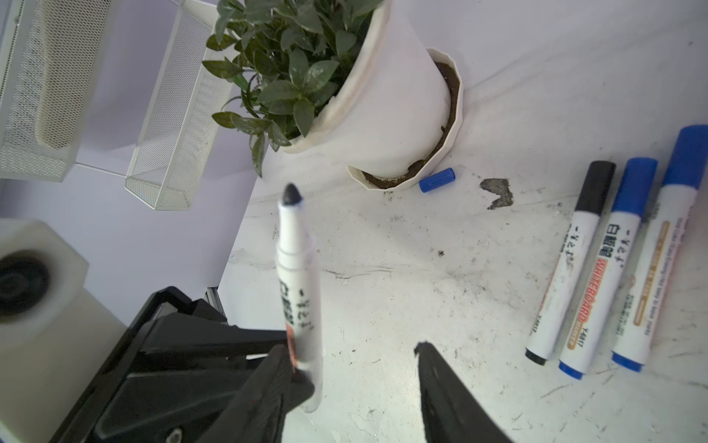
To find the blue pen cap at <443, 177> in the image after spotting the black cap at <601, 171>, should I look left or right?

left

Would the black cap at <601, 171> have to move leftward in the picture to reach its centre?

yes

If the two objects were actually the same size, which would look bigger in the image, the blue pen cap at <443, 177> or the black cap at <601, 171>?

the black cap

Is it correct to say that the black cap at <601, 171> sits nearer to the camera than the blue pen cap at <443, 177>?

yes

